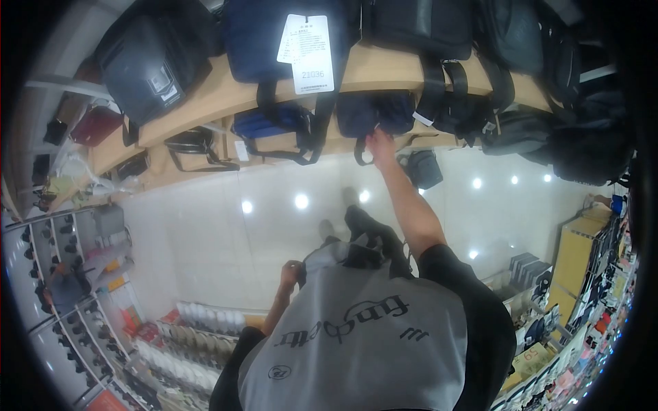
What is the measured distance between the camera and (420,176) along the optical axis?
1309 mm

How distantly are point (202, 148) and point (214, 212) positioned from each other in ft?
3.343

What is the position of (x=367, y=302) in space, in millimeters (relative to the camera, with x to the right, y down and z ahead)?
(65, 140, 273)

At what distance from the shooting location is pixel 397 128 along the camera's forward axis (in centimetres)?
63.0

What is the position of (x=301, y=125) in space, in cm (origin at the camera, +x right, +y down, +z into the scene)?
(-7.1, -26.9, 68.9)

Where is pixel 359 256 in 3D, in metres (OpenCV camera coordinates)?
(0.080, 0.110, 0.433)

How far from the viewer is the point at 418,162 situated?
1.299 metres

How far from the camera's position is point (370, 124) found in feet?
2.106

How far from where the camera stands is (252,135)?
2.335 feet

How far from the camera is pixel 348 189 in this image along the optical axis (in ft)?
4.846

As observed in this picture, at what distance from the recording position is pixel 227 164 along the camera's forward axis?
0.933 meters

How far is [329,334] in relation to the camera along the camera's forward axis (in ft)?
0.766

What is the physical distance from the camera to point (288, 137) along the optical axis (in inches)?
34.28
